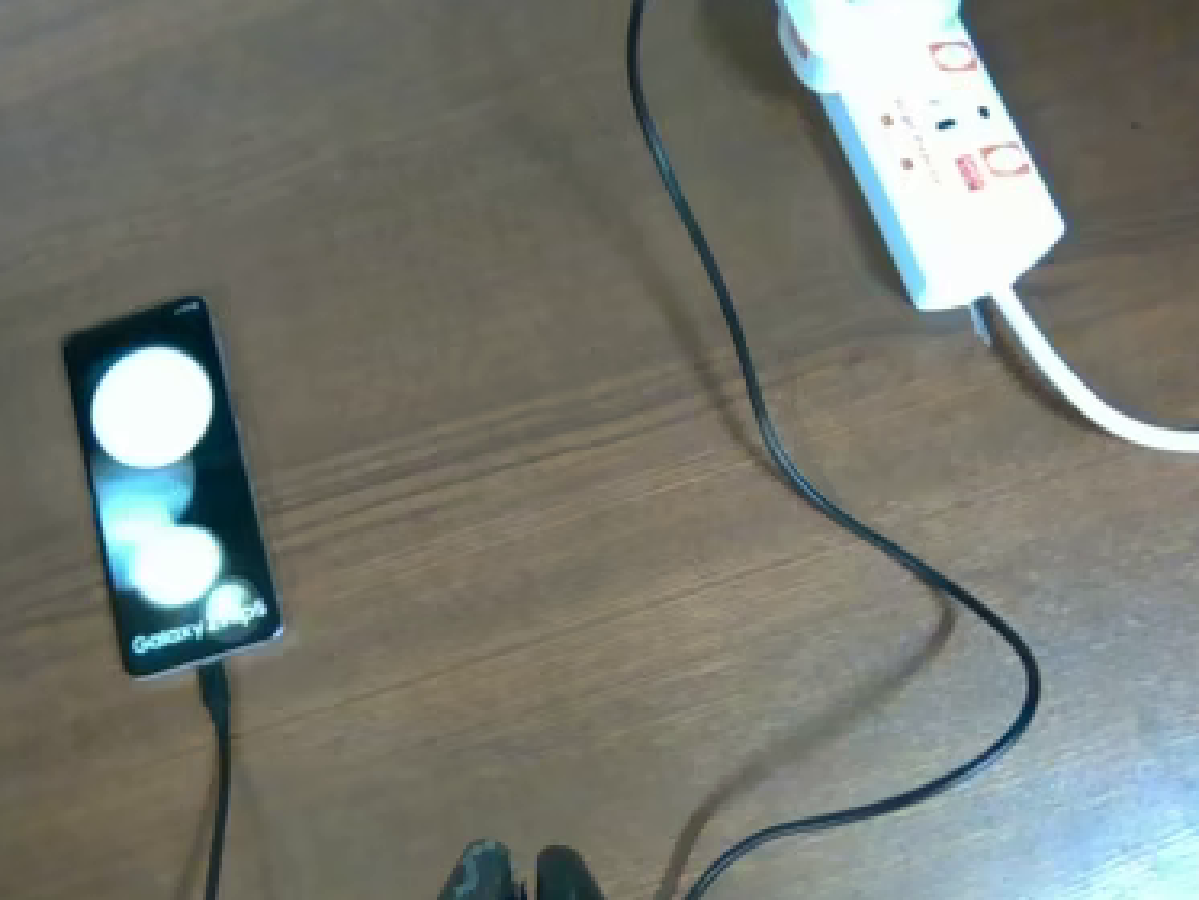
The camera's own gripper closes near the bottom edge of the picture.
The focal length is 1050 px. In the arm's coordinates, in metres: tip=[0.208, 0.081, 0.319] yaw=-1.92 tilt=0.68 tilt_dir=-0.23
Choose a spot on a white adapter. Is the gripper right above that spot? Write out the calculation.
White adapter: at (879, 46)
Going straight down, the gripper lands at: (612, 804)
Gap right in the picture ≈ 0.117 m
Gap up in the picture ≈ 0.308 m
Picture right, in the arm's axes = (cos(yaw), sin(yaw)) = (cos(-1.92), sin(-1.92)) = (-0.342, -0.940)
Picture up, in the arm's axes = (-sin(yaw), cos(yaw)) = (0.940, -0.342)
Move = gap right · picture right + gap up · picture up = 0.117 · (-0.342, -0.940) + 0.308 · (0.940, -0.342) = (0.250, -0.215) m
Goal = tip + move = (0.208, 0.081) + (0.250, -0.215) = (0.458, -0.134) m
Length of the move = √(0.250² + (-0.215)²) = 0.330 m
Lined up (within 0.02 m)? 0.330 ≥ 0.02, so no
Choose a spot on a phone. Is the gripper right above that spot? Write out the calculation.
Phone: at (159, 429)
Going straight down, the gripper lands at: (612, 804)
Gap right in the picture ≈ -0.200 m
Gap up in the picture ≈ 0.161 m
Picture right, in the arm's axes = (cos(yaw), sin(yaw)) = (cos(-1.92), sin(-1.92)) = (-0.342, -0.940)
Picture up, in the arm's axes = (-sin(yaw), cos(yaw)) = (0.940, -0.342)
Move = gap right · picture right + gap up · picture up = -0.200 · (-0.342, -0.940) + 0.161 · (0.940, -0.342) = (0.220, 0.133) m
Goal = tip + move = (0.208, 0.081) + (0.220, 0.133) = (0.428, 0.214) m
Length of the move = √(0.220² + 0.133²) = 0.257 m
Lined up (within 0.02 m)? 0.257 ≥ 0.02, so no
